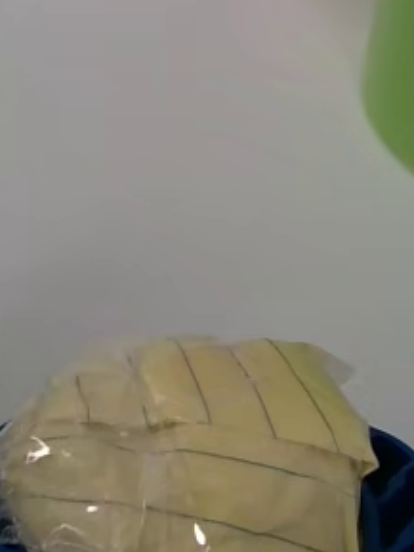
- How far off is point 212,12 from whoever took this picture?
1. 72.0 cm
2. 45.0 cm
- 2
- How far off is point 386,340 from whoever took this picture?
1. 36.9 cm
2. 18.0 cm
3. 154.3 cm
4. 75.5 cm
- 1
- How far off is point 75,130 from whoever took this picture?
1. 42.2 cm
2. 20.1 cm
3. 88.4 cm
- 1
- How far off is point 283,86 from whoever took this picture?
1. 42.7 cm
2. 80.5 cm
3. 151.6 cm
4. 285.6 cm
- 1
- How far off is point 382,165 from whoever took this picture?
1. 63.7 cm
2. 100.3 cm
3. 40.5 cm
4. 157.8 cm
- 3
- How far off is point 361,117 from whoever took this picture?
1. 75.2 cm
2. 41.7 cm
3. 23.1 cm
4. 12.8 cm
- 2
